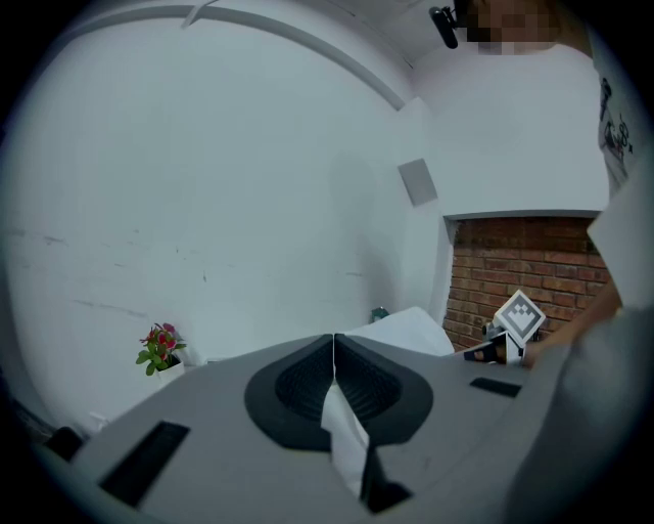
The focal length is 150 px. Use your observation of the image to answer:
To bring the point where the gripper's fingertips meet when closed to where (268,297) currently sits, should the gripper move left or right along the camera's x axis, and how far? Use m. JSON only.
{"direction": "left", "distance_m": 0.183}

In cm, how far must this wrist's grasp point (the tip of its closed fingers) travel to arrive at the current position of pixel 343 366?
2.6

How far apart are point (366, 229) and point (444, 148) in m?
0.73

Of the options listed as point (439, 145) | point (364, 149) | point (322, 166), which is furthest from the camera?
point (439, 145)

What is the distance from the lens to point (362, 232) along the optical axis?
1.923 feet

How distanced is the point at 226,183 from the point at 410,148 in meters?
0.82

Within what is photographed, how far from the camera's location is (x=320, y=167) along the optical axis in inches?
18.70

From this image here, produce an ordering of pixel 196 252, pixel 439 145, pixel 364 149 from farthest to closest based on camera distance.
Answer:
pixel 439 145 > pixel 364 149 > pixel 196 252

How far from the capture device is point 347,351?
89mm

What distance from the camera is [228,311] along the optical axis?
35.4 cm

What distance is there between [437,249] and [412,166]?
1.399 feet

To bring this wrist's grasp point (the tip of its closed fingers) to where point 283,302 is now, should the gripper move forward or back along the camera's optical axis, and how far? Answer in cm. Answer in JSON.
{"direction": "forward", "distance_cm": 32.6}

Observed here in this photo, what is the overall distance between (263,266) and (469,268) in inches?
37.87

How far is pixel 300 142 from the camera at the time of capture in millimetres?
429

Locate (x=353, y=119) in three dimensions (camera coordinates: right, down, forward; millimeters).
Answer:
(100, -627, 537)

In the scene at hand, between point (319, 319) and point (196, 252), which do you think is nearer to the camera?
point (196, 252)

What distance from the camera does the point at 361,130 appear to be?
0.56 metres

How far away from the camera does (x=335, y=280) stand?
1.744 feet

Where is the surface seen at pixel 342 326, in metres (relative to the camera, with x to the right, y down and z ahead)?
(0.047, 0.253, 0.558)

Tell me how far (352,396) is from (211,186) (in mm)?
481

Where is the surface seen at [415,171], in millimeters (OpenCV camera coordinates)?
(421, -442, 645)

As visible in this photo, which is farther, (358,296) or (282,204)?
(358,296)

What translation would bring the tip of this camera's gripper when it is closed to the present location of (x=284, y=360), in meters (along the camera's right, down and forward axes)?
(-0.032, -0.002, -0.040)

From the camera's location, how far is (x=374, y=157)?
613 mm

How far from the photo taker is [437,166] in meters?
0.65

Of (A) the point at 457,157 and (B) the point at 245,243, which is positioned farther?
(A) the point at 457,157

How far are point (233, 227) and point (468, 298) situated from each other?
1.06 m
